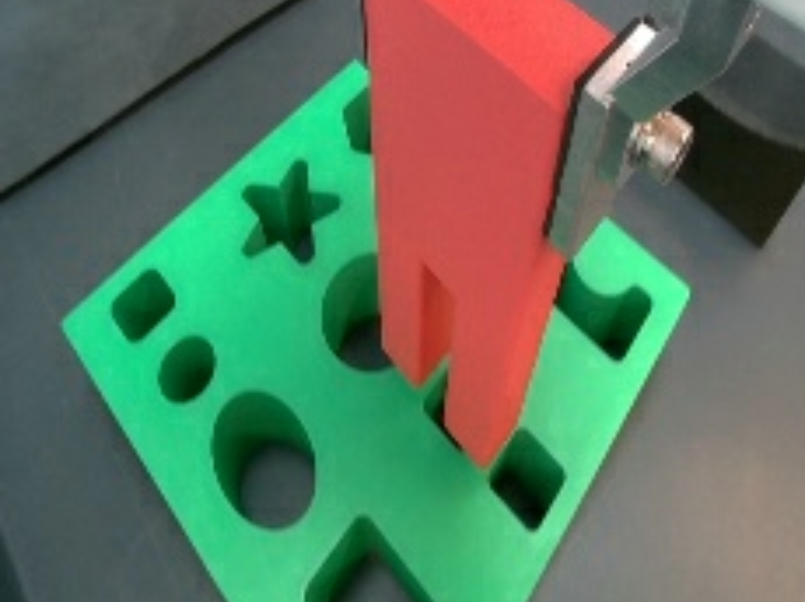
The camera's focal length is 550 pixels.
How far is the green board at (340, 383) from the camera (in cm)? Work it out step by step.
Physical size ≈ 23.6 cm
Opposite edges: (135, 255), (565, 524)
Size in pixels = √((565 - 135)² + (524 - 255)²) = 507 px
Depth = focal length × physical size / size in pixels = 550 × 23.6 / 507 = 25.6 cm
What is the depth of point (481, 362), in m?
0.182
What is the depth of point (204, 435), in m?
0.247
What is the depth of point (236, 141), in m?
0.392
